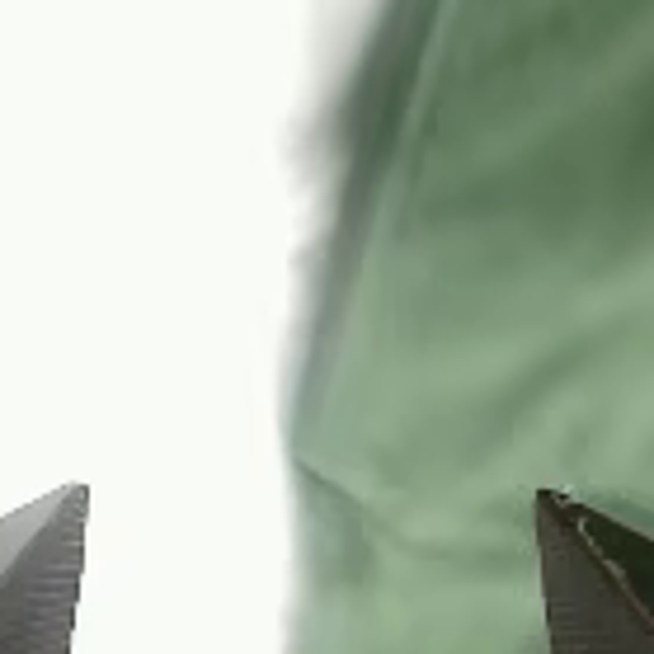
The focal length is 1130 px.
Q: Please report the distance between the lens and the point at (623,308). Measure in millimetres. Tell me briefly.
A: It's about 262 mm away.
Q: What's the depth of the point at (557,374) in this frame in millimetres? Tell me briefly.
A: I'd say 270 mm.
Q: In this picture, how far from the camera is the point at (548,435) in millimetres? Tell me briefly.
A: The camera is 288 mm from the point at (548,435).
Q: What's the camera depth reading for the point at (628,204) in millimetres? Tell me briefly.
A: Close to 237 mm.
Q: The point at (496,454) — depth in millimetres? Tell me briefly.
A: Approximately 284 mm.
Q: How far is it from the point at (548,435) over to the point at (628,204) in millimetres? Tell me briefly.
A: About 74 mm.
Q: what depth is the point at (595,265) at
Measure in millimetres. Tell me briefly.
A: Approximately 246 mm.
